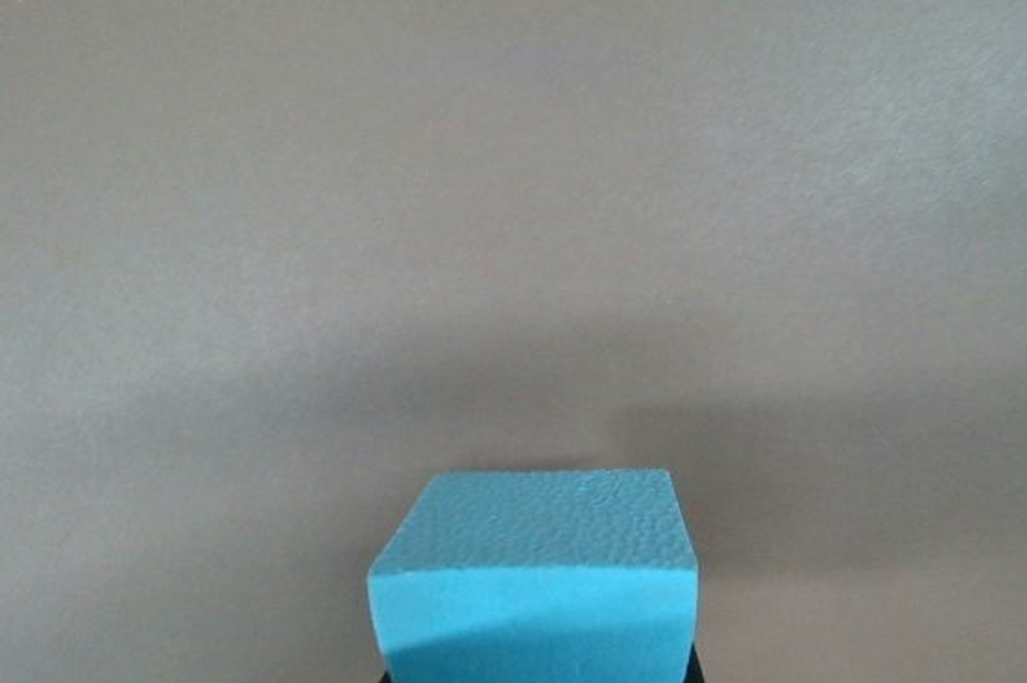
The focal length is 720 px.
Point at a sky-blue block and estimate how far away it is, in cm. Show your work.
Location: (536, 593)
Edges: (386, 659), (688, 659)
Size in the image = 688 - 386 = 302 px
Real size ≈ 5.2 cm
Depth = focal length * real size / size in the image = 720 * 5.2 / 302 = 12.4 cm
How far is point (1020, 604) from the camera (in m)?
0.24
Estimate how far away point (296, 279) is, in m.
0.24
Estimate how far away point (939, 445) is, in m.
0.23
